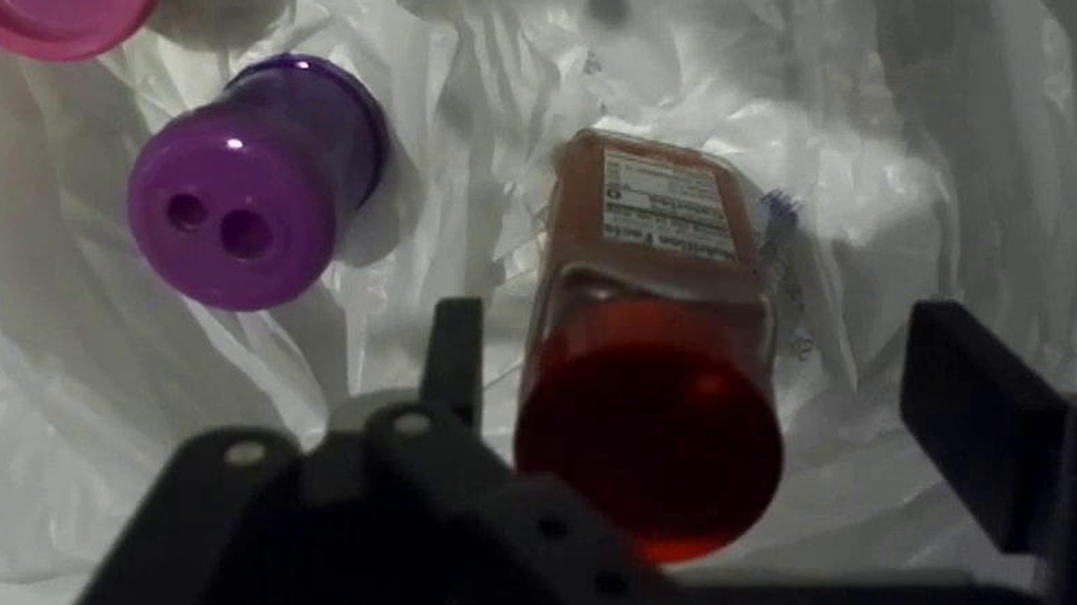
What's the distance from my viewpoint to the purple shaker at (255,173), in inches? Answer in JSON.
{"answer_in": 8.0}
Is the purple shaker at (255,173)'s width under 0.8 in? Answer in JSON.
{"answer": false}
